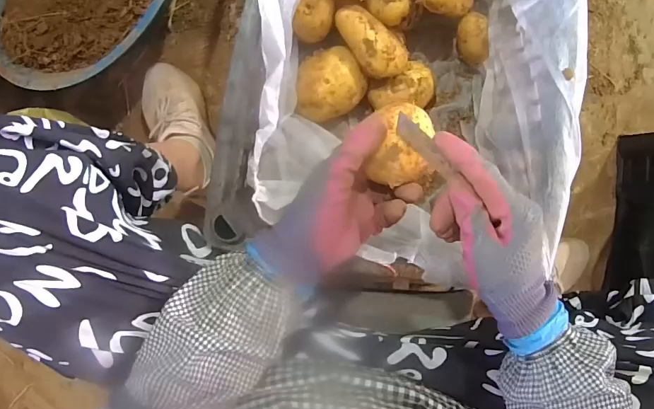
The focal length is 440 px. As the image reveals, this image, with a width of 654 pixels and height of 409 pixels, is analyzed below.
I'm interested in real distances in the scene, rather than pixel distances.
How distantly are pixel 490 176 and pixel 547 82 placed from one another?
18.9cm

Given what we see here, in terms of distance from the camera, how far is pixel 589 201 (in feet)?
2.210

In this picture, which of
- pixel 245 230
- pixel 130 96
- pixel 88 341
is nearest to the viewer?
pixel 88 341

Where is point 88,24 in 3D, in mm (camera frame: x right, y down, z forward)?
(-383, -281, 578)

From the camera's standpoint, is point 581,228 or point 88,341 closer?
point 88,341

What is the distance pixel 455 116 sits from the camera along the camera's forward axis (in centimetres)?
63.7

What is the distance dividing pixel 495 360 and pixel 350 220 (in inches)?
7.40

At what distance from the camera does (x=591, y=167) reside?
669 mm

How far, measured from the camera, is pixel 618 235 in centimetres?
64.7

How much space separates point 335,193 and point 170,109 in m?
0.371

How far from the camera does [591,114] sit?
0.661 m

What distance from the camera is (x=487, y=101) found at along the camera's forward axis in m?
0.546

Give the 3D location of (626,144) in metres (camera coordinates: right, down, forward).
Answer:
(0.537, -0.102, 0.645)

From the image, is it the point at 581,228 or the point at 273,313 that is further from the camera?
the point at 581,228

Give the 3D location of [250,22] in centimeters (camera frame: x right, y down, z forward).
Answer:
(-7.2, -16.9, 37.6)

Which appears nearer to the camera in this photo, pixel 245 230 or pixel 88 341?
pixel 88 341

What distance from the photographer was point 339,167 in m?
0.311

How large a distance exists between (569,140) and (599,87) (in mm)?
393

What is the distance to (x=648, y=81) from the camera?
0.657 meters

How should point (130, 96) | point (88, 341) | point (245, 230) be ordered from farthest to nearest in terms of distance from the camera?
point (130, 96)
point (245, 230)
point (88, 341)

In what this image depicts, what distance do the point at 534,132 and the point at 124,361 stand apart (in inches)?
17.75

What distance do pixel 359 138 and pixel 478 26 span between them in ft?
1.257

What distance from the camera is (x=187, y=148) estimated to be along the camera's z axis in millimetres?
545
